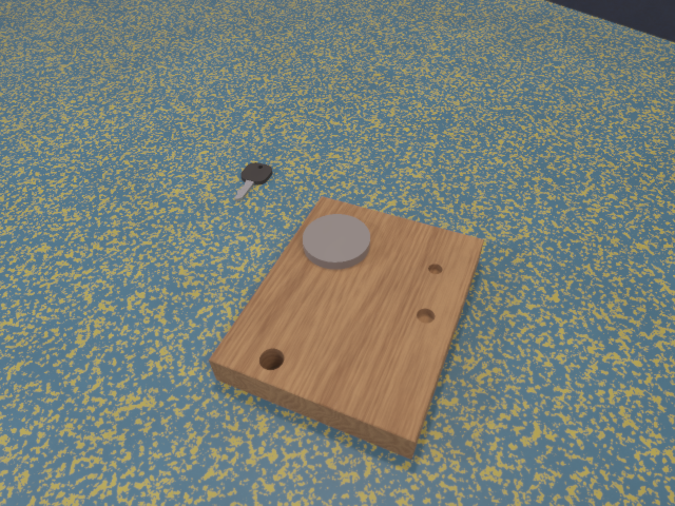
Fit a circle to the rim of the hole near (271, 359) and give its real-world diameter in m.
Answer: 0.013
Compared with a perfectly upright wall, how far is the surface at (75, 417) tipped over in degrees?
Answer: 90
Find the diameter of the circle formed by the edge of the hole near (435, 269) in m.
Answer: 0.008
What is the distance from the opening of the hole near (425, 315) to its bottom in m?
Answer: 0.005
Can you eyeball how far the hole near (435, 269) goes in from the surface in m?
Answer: 0.004
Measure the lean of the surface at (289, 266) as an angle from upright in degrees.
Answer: 90
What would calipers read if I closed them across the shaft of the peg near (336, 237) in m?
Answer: 0.040
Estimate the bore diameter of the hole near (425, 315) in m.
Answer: 0.010
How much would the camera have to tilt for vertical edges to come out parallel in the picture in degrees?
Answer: 47
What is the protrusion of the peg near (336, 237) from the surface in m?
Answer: 0.006
